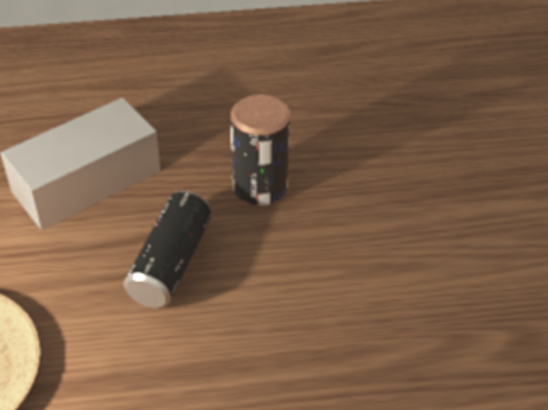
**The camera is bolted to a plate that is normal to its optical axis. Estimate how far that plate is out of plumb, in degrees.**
around 47°

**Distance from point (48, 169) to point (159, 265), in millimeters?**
around 185 mm

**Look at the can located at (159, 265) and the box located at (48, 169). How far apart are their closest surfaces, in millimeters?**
around 72 mm

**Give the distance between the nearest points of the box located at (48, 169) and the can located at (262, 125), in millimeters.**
around 93 mm

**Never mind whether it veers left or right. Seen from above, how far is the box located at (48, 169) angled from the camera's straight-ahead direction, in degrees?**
around 51°

